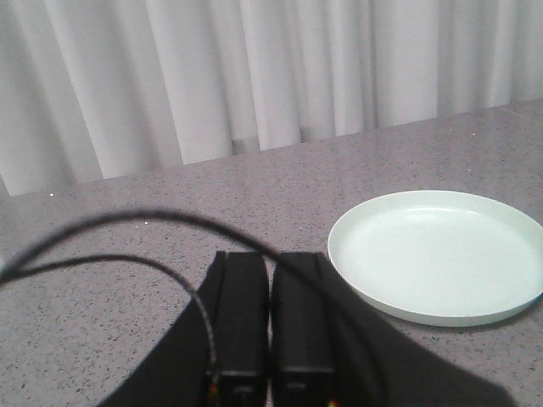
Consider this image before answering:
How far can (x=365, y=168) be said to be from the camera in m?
0.579

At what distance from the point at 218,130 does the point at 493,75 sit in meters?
0.466

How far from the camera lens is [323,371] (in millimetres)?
77

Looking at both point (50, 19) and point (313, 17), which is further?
point (313, 17)

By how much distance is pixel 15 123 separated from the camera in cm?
64.4

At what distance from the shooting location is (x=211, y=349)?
0.248 ft

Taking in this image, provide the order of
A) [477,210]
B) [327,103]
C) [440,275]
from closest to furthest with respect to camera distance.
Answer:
[440,275] < [477,210] < [327,103]

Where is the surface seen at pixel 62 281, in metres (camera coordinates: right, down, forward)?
(-0.220, 0.102, 0.440)

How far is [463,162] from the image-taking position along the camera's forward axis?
1.800ft

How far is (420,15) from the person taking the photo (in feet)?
2.095

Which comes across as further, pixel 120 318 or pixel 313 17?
pixel 313 17

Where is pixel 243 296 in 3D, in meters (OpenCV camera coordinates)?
(-0.007, 0.025, 0.094)

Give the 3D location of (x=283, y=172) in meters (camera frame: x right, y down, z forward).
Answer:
(0.017, -0.018, 0.607)

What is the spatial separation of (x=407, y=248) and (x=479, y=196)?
0.132m

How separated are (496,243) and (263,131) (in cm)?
40.6

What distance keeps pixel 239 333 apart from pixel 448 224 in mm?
385

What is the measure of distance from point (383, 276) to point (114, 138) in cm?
48.4

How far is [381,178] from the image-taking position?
1.781 feet

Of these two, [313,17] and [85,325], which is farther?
[313,17]

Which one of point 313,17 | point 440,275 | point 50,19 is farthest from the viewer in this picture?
point 313,17

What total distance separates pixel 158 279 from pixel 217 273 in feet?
1.113

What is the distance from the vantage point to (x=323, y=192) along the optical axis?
1.751 ft

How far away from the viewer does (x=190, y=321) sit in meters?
0.081
